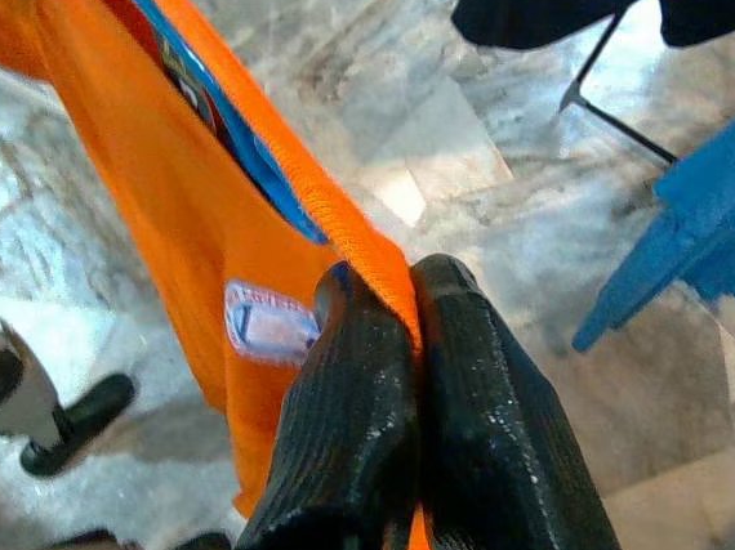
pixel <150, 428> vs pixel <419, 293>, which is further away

pixel <150, 428>

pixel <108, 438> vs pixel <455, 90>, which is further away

pixel <455, 90>

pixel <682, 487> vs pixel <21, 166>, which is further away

pixel <21, 166>

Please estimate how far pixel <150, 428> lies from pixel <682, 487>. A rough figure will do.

853 mm

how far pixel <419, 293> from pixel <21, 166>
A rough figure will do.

1249 mm

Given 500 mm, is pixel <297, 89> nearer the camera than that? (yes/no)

no

